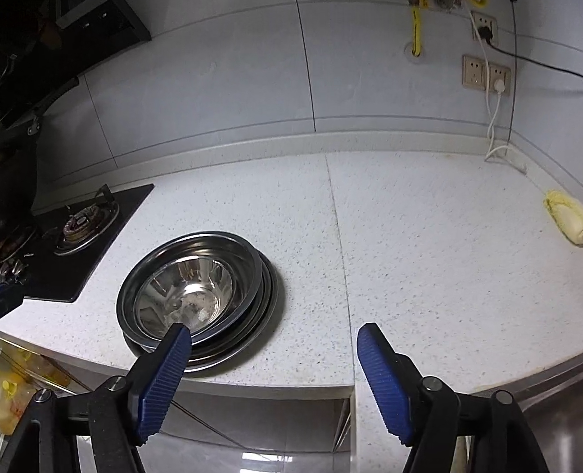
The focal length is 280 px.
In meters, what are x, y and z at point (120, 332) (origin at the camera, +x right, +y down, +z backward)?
(-0.222, 0.124, -0.295)

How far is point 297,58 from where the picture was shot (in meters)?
0.442

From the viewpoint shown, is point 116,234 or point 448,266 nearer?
point 448,266

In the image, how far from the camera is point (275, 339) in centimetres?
29.3

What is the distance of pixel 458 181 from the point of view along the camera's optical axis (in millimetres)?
475

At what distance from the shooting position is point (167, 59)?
432 mm

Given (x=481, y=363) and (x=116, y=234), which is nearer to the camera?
(x=481, y=363)

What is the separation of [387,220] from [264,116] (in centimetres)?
32.0

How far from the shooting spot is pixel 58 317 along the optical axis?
31.9 cm

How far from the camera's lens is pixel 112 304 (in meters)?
0.331

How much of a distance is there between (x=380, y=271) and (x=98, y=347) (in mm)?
388

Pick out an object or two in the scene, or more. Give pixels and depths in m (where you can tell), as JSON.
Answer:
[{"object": "steel sink", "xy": [575, 421]}, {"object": "steel bowl", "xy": [183, 297], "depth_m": 0.304}, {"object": "yellow cloth", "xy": [568, 218]}]

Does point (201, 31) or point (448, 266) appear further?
point (201, 31)

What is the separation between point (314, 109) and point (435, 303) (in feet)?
1.371

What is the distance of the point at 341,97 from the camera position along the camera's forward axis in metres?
0.492

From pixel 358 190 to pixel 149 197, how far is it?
43.8cm

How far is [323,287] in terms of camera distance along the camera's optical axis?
0.339 m

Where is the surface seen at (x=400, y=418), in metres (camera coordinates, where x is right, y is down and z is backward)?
(0.034, 0.054, -0.066)
